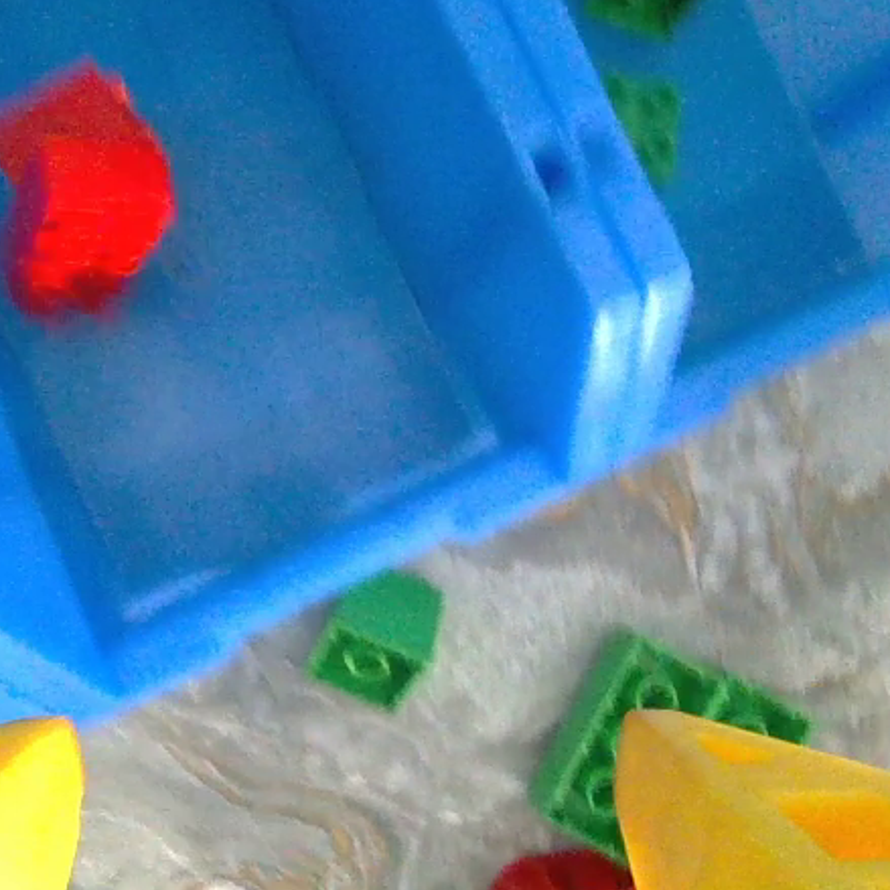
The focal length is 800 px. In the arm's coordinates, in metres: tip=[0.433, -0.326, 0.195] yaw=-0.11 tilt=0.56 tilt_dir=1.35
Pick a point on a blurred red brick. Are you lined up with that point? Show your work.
Blurred red brick: pixel (82, 187)
Going straight down, the gripper lands at: (309, 624)
Error right in the image ≈ -0.065 m
Error up in the image ≈ 0.124 m
Image right, in the arm's axes = (cos(yaw), sin(yaw)) = (cos(-0.11), sin(-0.11)) = (0.994, -0.110)
Image up, in the arm's axes = (-sin(yaw), cos(yaw)) = (0.110, 0.994)
Move = error right × image right + error up × image up = -0.065 × (0.994, -0.110) + 0.124 × (0.110, 0.994) = (-0.051, 0.130) m
New position = tip + move = (0.433, -0.326) + (-0.051, 0.130) = (0.382, -0.196) m
Distance to move = √((-0.051)² + 0.130²) = 0.140 m
Lined up (within 0.02 m)? 0.140 ≥ 0.02, so no
